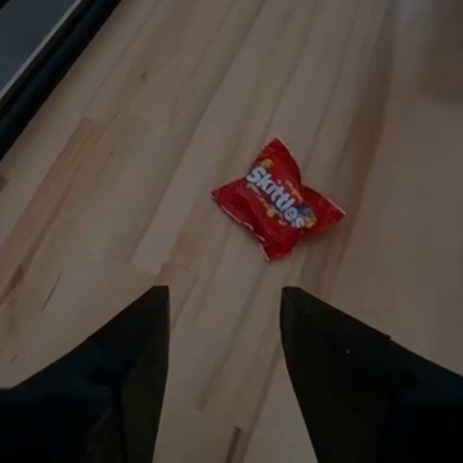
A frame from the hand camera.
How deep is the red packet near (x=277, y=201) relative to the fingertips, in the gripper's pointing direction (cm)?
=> About 19.8 cm.
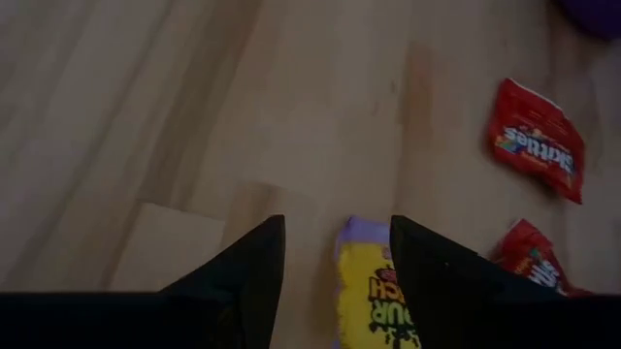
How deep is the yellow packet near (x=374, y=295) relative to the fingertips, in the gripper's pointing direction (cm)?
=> About 2.8 cm.
